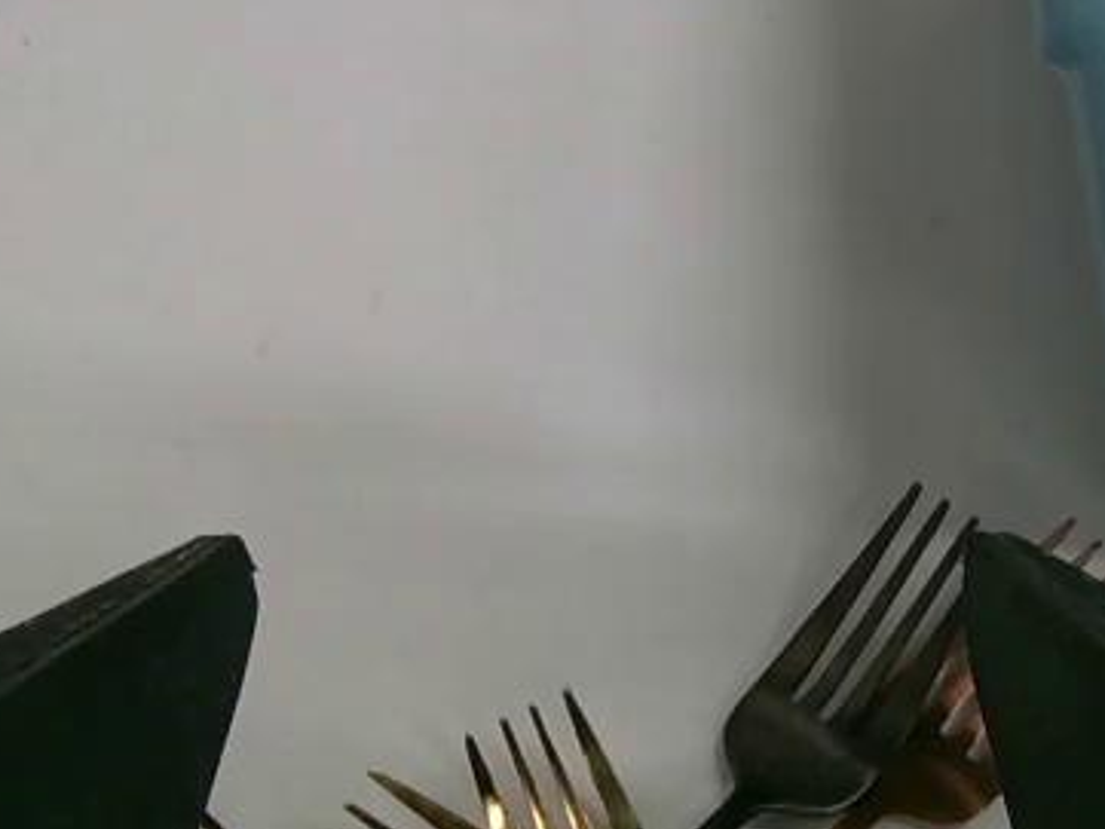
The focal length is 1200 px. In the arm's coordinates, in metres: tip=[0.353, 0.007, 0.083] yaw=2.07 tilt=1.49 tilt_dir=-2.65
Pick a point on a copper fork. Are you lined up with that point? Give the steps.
Copper fork: pixel (938, 781)
Where the gripper would land if lowered straight down: (604, 753)
Gap right in the image ≈ 0.058 m
Gap up in the image ≈ -0.005 m
Image right, in the arm's axes = (cos(yaw), sin(yaw)) = (cos(2.07), sin(2.07)) = (-0.479, 0.878)
Image up, in the arm's axes = (-sin(yaw), cos(yaw)) = (-0.878, -0.479)
Move = gap right · image right + gap up · image up = 0.058 · (-0.479, 0.878) + (-0.005) · (-0.878, -0.479) = (-0.023, 0.053) m
Target = tip + move = (0.353, 0.007) + (-0.023, 0.053) = (0.330, 0.060) m
Length of the move = √((-0.023)² + 0.053²) = 0.058 m
Lined up (within 0.02 m)? 0.058 ≥ 0.02, so no
